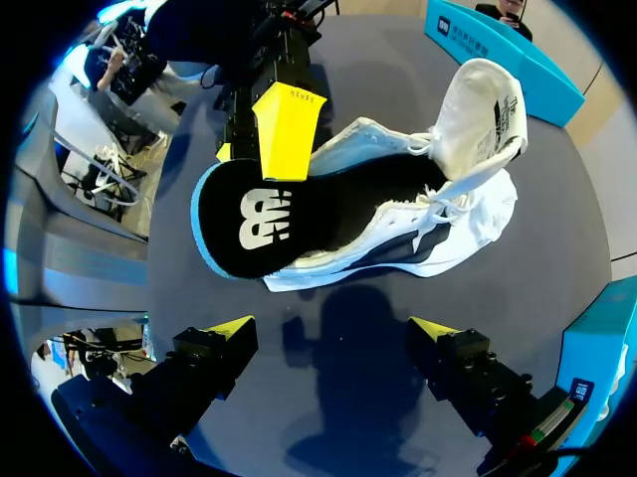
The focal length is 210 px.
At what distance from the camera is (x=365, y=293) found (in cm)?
20.0

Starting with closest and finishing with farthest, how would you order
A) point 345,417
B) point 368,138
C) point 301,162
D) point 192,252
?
point 301,162, point 368,138, point 345,417, point 192,252

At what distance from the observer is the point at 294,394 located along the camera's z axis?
0.604ft

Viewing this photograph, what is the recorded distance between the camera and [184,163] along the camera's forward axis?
0.274 meters

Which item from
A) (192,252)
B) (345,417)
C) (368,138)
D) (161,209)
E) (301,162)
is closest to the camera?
(301,162)

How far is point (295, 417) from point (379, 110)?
0.410 m

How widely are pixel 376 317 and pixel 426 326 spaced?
10.9 cm

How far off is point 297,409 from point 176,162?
0.423 m

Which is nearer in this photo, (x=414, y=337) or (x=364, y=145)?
(x=414, y=337)

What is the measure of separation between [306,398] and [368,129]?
0.252 m

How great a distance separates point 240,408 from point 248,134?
29.1 cm

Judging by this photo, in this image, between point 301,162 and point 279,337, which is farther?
point 279,337

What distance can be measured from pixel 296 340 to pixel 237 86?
8.93 inches

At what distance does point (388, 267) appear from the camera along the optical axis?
202 mm

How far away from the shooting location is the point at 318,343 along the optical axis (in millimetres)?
195

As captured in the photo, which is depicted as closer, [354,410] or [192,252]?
[354,410]

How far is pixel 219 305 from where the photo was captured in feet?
0.704

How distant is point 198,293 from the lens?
8.69 inches

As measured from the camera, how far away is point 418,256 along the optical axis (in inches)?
6.05

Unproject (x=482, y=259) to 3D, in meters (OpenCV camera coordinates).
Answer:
(0.168, 0.017, 0.191)

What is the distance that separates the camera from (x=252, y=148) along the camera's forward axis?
10.8cm

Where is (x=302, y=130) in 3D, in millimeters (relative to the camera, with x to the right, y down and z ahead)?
(-13, -49, 80)

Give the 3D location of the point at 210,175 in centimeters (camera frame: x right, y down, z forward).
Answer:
(-5.1, -2.9, 7.3)
